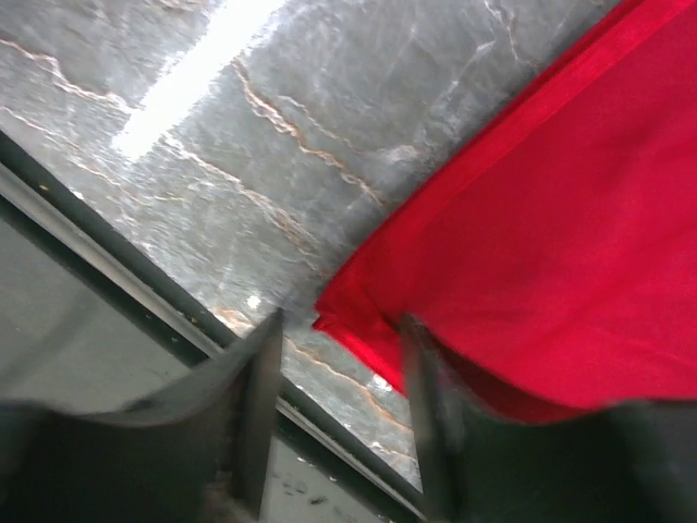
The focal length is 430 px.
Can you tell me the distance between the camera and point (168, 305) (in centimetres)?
15.2

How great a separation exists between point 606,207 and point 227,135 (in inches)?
4.66

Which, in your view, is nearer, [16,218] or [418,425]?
[418,425]

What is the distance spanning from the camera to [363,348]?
0.501 ft

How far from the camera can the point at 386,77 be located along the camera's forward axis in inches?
4.74

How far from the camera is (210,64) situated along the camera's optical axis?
0.119m

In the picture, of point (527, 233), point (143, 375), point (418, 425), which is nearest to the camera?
point (418, 425)

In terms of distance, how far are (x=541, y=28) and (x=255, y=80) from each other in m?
0.080

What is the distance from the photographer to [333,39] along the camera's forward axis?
116 mm

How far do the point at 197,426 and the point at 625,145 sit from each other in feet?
0.438

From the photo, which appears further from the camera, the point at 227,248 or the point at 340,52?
the point at 227,248

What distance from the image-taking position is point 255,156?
12.9 cm

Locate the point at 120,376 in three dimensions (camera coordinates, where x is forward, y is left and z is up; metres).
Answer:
(0.162, 0.087, -0.044)

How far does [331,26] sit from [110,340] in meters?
0.131

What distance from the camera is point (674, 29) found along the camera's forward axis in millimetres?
110

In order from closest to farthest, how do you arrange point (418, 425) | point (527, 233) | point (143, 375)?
point (418, 425) → point (527, 233) → point (143, 375)

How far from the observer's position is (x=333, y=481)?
18.8 centimetres

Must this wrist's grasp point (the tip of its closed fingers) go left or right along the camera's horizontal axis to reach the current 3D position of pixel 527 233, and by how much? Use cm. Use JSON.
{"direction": "right", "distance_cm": 6.0}

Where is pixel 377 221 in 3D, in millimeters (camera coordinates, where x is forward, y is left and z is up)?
(138, -10, 13)

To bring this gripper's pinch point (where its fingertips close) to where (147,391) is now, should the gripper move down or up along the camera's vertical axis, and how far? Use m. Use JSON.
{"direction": "down", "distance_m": 0.030}

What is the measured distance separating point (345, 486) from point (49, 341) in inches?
5.32

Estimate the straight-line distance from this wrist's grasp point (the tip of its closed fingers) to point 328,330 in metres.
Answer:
0.006

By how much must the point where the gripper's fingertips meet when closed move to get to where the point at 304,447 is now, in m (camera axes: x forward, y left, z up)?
(0.032, 0.016, -0.058)

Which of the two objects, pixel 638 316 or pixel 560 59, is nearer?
pixel 560 59

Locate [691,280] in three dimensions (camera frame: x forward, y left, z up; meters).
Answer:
(0.142, -0.116, -0.006)

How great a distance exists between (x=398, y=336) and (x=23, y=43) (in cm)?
14.3

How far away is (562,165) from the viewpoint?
0.414ft
